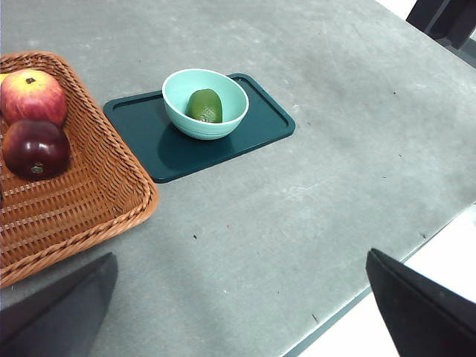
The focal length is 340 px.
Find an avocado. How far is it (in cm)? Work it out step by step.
Pixel: (204, 105)
Edge pixels: (187, 106), (221, 106)
Size in the image = 221 − 187 = 34 px
Real size ≈ 4.7 cm
Depth = focal length × real size ÷ size in the image = 340 × 4.7 ÷ 34 = 47.0 cm
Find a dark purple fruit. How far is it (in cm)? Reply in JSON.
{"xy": [35, 146], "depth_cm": 34.7}
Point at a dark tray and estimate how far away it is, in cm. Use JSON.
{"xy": [253, 129], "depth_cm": 53.3}
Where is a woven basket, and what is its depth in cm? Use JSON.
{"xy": [90, 200], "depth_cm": 38.1}
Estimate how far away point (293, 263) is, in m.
0.399
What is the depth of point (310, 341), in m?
0.350
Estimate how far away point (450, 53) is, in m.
0.923
